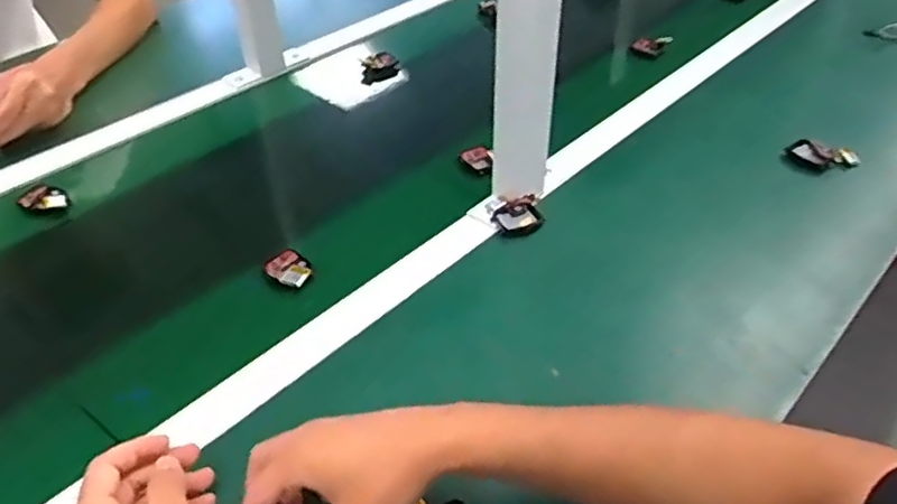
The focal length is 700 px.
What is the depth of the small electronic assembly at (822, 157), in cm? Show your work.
Edges: (785, 148), (857, 166)
True size ≈ 8.3 cm
Size in pixels = √((857 - 785)² + (166 - 148)²) = 74 px
Depth = focal length · true size / size in pixels = 700 · 8.3 / 74 = 78.5 cm
